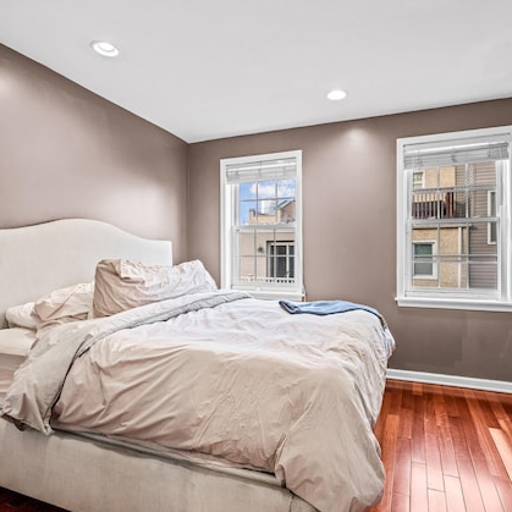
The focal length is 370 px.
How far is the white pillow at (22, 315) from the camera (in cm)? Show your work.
Opposite edges: (4, 317), (33, 317)
Physical span ≈ 17.1 cm
Span in pixels = 33 - 4 = 29 px
Distance from the camera = focal length · physical span / span in pixels = 370 · 17.1 / 29 = 218.2 cm
